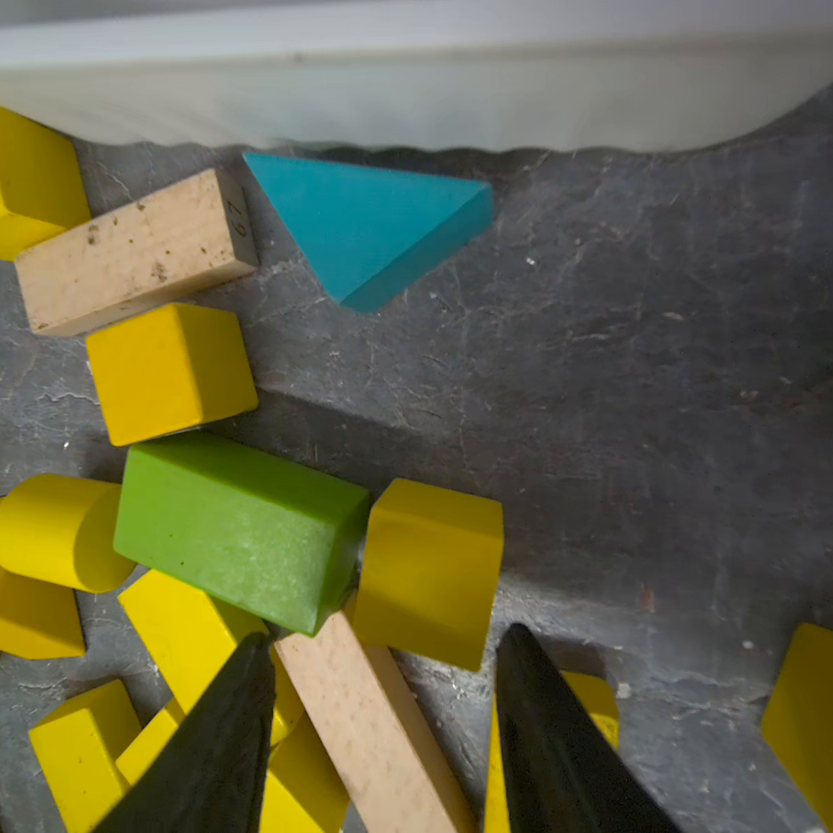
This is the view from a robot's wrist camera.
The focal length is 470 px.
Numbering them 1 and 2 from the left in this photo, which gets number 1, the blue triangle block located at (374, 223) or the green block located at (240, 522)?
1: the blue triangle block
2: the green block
2
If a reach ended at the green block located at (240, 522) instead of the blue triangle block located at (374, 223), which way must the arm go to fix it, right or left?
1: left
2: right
2
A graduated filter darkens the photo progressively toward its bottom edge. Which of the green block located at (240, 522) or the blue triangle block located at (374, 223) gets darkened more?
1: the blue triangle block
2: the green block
2
